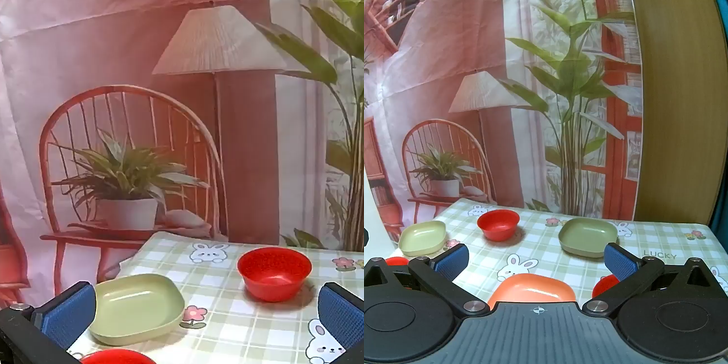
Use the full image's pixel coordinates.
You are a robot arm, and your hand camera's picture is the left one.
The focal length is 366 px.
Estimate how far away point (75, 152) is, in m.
0.76
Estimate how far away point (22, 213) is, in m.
0.84
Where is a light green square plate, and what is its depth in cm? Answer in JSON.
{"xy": [137, 309], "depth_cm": 54.6}
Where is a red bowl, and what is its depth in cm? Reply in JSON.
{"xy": [274, 274], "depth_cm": 61.3}
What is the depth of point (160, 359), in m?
0.45
